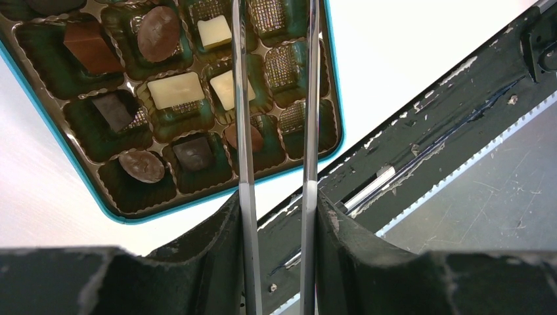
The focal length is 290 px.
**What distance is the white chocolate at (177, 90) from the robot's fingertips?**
117 mm

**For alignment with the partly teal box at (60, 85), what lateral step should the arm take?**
left by 131 mm

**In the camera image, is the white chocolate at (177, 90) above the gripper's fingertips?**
yes

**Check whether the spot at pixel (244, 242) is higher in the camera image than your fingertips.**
no

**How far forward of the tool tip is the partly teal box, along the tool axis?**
61 mm

